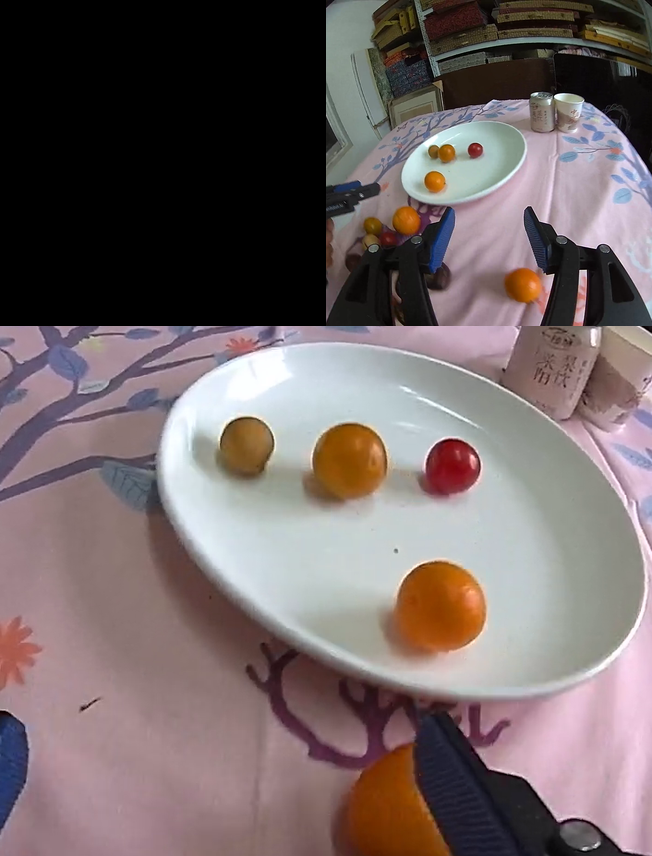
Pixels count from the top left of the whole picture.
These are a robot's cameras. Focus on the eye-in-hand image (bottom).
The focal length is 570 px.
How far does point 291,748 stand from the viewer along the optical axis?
203 millimetres

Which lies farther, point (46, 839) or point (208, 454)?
point (208, 454)

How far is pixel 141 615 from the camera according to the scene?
0.733 feet

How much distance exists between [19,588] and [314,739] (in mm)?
139

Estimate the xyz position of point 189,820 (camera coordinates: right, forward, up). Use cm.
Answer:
(-4.4, 17.7, -7.8)

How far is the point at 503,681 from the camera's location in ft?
0.765

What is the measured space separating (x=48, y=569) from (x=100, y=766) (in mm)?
95

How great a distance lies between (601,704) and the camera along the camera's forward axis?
0.813ft

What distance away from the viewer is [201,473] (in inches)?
10.19

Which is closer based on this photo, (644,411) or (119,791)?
(119,791)

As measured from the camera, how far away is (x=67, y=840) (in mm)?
162

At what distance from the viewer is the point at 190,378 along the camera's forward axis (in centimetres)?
35.2

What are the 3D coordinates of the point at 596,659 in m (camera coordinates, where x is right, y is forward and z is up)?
(0.116, 0.221, -0.029)

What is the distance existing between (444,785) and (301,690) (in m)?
0.121

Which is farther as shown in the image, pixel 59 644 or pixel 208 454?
pixel 208 454

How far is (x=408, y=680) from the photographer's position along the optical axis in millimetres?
189

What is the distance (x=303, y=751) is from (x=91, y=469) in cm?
17.8
